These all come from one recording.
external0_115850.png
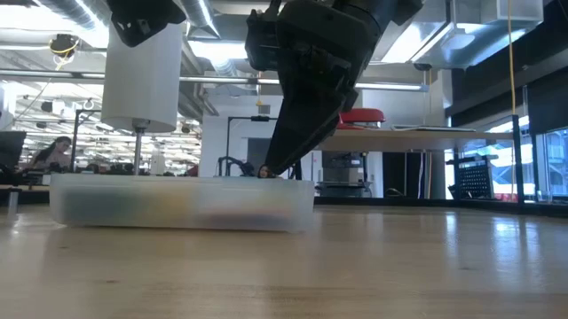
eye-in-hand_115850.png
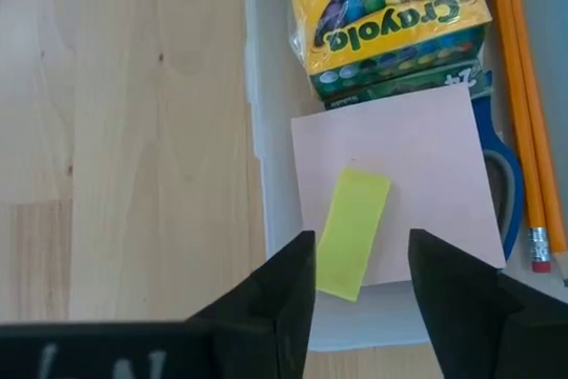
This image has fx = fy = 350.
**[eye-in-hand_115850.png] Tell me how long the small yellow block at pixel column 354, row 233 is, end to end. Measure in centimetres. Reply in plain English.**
The maximum extent of the small yellow block at pixel column 354, row 233 is roughly 4.9cm.

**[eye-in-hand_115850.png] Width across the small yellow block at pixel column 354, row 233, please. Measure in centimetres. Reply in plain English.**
To fit around the small yellow block at pixel column 354, row 233, the fingers should spread 1.9cm.

